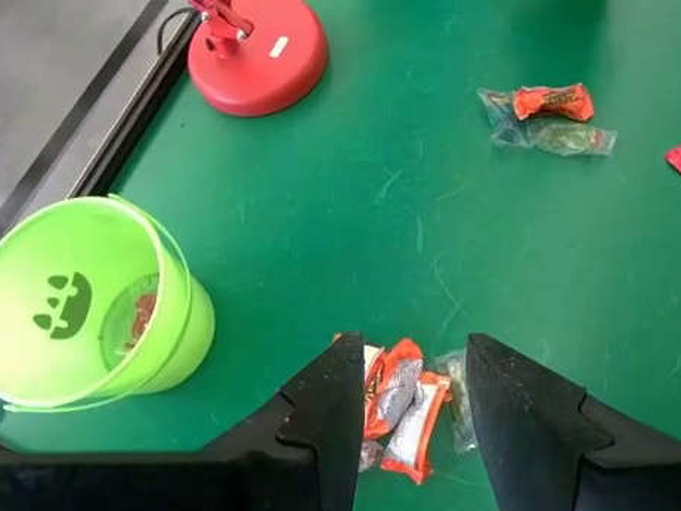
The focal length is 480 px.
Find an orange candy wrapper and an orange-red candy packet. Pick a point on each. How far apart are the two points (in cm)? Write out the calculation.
Orange candy wrapper: pixel (406, 449), depth ≈ 35.7 cm
Orange-red candy packet: pixel (567, 101), depth ≈ 43.5 cm
Gap in the image plane ≈ 32.6 cm
Depth gap = 43.5 - 35.7 = 7.8 cm
Straight-line distance = sqrt(gap in the image plane^2 + depth gap^2) = sqrt(32.6^2 + 7.8^2) = 33.5 cm
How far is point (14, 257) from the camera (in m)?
0.360
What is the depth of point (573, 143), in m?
0.434
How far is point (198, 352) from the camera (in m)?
0.400
